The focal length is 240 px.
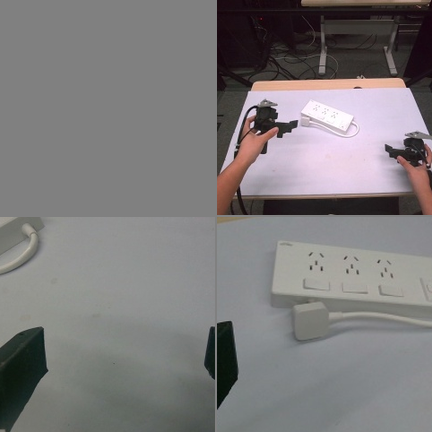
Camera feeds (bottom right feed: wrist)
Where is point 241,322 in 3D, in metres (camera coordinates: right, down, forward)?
(-0.088, -0.002, 0.256)

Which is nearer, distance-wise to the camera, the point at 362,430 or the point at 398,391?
the point at 362,430

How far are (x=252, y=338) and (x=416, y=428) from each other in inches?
7.27

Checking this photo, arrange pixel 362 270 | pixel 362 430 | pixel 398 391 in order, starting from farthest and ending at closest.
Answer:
pixel 362 270 → pixel 398 391 → pixel 362 430

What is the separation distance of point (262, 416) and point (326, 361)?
0.262 ft

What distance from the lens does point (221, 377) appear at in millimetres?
83

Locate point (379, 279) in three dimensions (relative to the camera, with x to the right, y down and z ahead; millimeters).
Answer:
(67, -55, 289)

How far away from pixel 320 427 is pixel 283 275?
163 millimetres

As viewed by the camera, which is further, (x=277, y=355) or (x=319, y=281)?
(x=319, y=281)

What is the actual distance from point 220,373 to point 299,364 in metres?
0.160

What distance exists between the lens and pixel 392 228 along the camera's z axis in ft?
1.291

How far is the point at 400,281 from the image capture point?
0.956 ft

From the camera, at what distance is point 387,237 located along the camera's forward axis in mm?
377

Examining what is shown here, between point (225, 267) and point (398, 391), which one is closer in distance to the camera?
point (398, 391)

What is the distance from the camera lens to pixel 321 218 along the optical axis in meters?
0.378

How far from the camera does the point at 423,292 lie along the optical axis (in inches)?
11.26

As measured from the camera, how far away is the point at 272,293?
256 millimetres

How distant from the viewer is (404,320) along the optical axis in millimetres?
269

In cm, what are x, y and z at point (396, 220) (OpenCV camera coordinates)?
(12.3, -17.8, 40.7)

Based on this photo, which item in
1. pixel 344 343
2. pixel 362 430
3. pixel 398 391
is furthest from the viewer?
pixel 344 343

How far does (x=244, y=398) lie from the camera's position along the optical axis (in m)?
0.215

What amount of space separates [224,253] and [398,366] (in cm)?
25.4

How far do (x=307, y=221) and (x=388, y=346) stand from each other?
230mm
